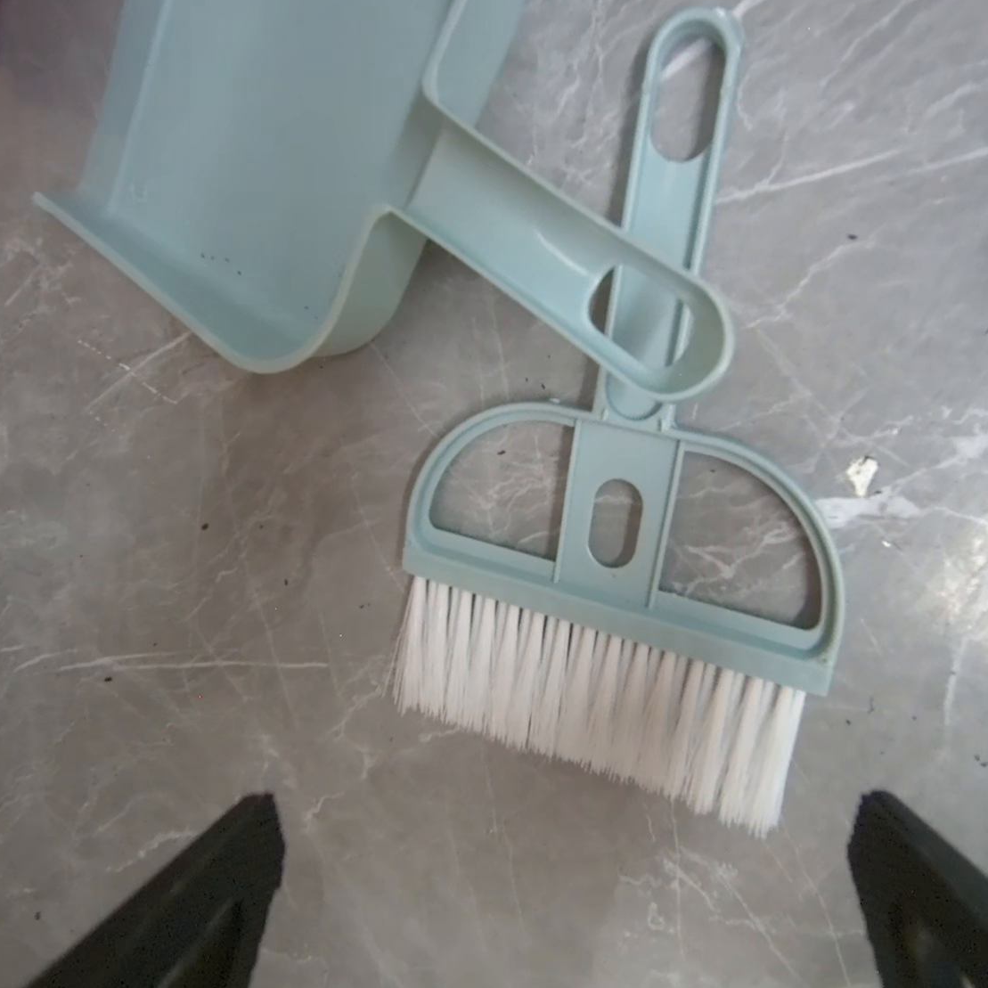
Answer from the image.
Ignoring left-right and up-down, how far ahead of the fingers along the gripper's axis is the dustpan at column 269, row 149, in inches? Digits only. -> 5
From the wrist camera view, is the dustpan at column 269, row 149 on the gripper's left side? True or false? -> true
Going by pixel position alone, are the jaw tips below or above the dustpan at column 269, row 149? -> below
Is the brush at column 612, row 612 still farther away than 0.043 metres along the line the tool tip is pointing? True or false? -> true
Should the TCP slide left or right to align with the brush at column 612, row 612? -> right
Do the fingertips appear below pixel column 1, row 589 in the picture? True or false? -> true
